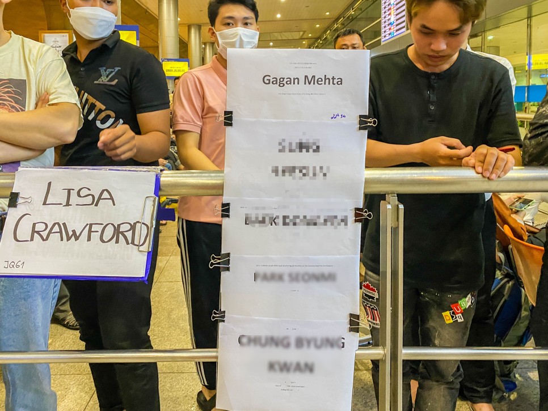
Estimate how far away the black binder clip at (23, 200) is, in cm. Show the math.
Edges: (8, 200), (31, 200)
Actual size ≈ 4.9 cm
Apparent size = 31 - 8 = 23 px
Focal length ≈ 420 px
Depth = focal length * actual size / apparent size = 420 * 4.9 / 23 = 89.5 cm
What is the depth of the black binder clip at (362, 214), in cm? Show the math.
Edges: (354, 215), (372, 215)
Actual size ≈ 3.8 cm
Apparent size = 372 - 354 = 18 px
Depth = focal length * actual size / apparent size = 420 * 3.8 / 18 = 88.7 cm
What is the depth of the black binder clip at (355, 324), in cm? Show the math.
Edges: (354, 313), (353, 332)
Actual size ≈ 4.0 cm
Apparent size = sqrt((354 - 353)^2 + (332 - 313)^2) = 19 px
Depth = focal length * actual size / apparent size = 420 * 4.0 / 19 = 88.4 cm
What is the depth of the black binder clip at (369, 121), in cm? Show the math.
Edges: (358, 122), (377, 122)
Actual size ≈ 3.8 cm
Apparent size = 377 - 358 = 19 px
Depth = focal length * actual size / apparent size = 420 * 3.8 / 19 = 84.0 cm
